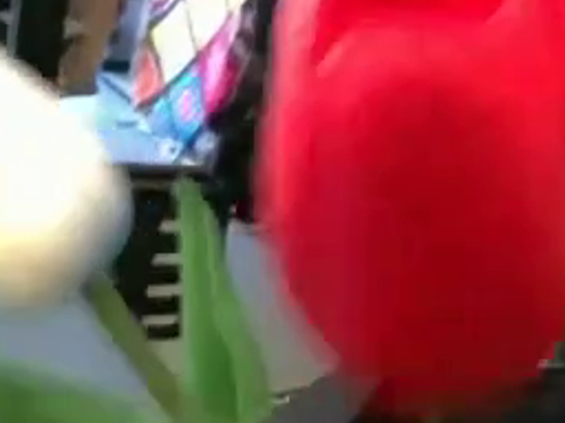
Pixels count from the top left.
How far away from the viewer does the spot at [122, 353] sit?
56.9 centimetres
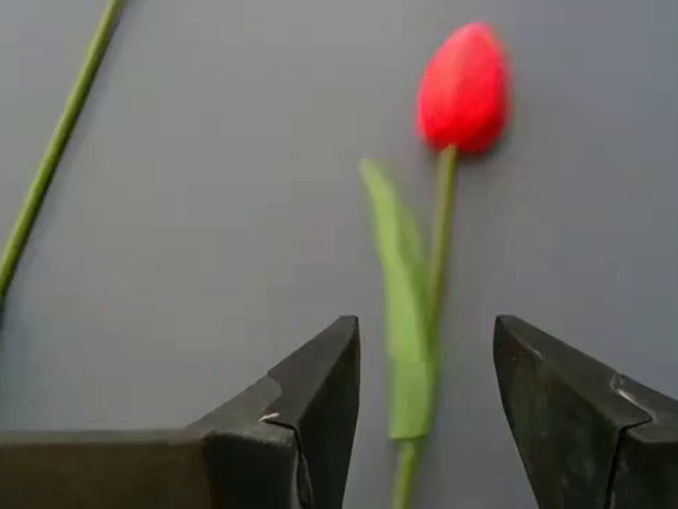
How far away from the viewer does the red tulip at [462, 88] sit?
15.4 centimetres
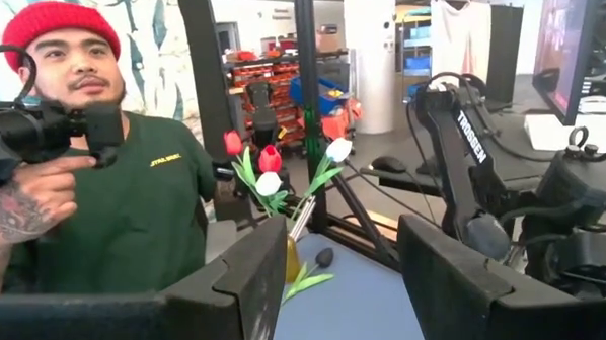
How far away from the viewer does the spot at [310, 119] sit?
75.0 centimetres
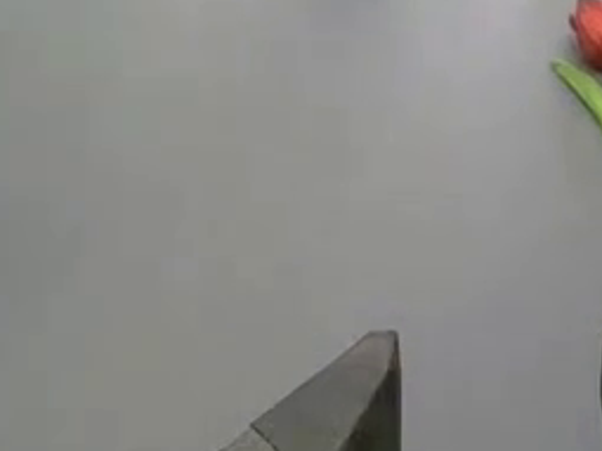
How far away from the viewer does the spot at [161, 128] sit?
36.6 centimetres
